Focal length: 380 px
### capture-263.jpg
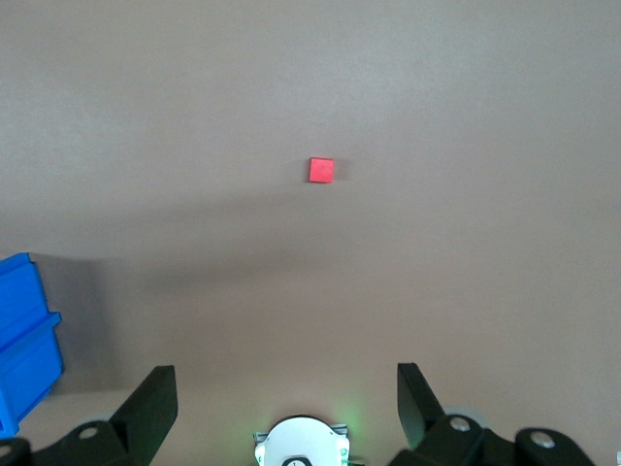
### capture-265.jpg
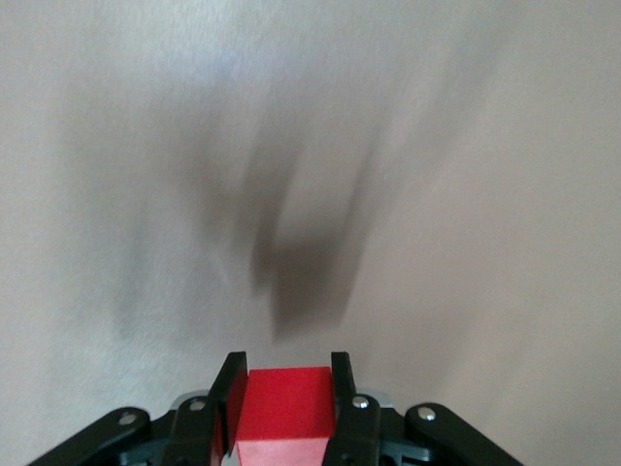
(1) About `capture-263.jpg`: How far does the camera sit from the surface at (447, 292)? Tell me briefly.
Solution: That's 66.5cm.
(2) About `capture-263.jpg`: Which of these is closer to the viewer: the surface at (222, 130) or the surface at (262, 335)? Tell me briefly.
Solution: the surface at (222, 130)
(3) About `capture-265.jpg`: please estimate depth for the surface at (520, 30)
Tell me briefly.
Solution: Depth: 16.4cm.
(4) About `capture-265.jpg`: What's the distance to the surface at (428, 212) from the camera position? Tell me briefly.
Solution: 18.7cm or so.
